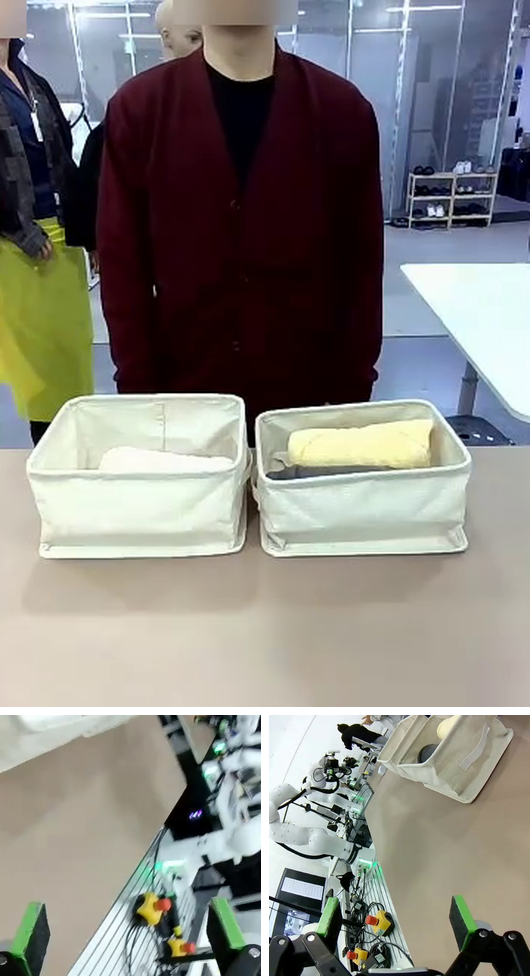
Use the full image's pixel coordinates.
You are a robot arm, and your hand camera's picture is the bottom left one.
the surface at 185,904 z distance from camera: 47.6 in.
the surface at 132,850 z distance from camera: 26.5 in.
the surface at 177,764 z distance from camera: 44.0 in.
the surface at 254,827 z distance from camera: 35.2 in.
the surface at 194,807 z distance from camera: 90.4 in.
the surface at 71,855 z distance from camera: 19.5 in.
